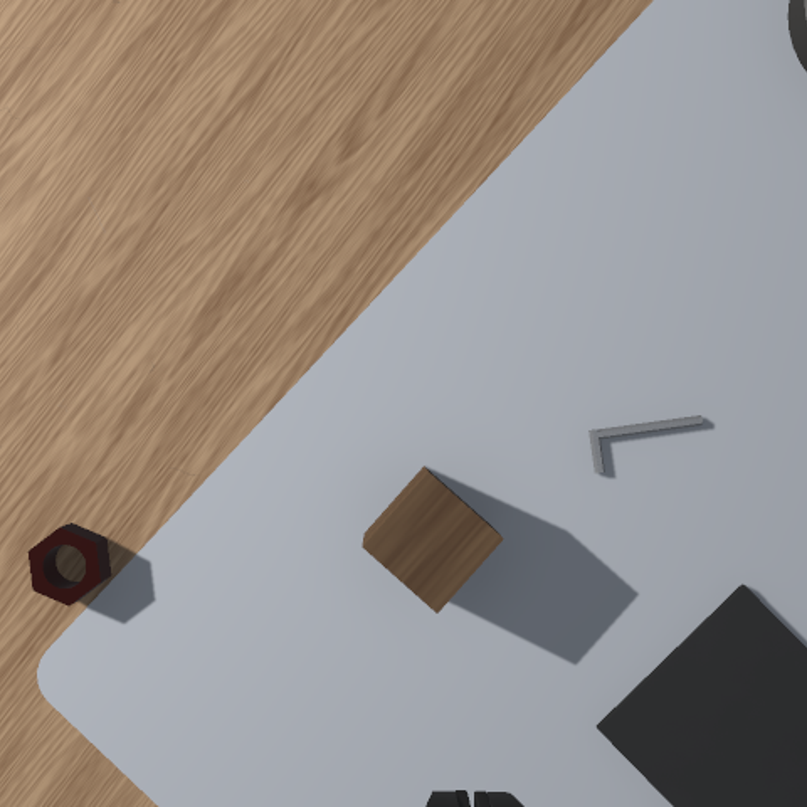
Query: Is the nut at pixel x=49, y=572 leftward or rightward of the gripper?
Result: Left.
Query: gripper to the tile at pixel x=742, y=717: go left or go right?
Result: Right.
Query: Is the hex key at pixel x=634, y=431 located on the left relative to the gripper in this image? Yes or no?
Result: No.
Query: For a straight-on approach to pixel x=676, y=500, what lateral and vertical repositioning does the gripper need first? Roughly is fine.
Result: 0.13 metres to the right, then 0.01 metres up.
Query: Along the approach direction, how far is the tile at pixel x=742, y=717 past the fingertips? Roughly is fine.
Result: ~0.30 metres.
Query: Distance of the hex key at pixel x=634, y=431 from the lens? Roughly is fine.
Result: ~0.43 metres.
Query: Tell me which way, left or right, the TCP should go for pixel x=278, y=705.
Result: Left.
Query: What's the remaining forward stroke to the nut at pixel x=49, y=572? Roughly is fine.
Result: ~0.29 metres.
